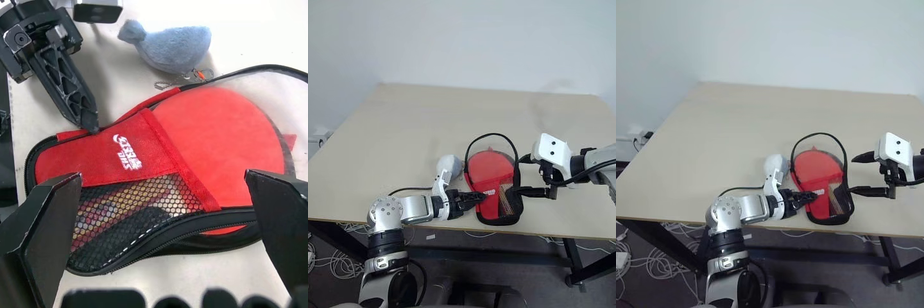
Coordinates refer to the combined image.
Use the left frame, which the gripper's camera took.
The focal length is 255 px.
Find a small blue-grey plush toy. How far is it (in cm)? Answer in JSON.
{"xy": [170, 45], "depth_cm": 24.2}
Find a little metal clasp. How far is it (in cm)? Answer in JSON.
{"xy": [200, 75], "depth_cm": 28.7}
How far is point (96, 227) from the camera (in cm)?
18.4
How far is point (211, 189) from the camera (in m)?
0.21
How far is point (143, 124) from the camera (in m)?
0.23
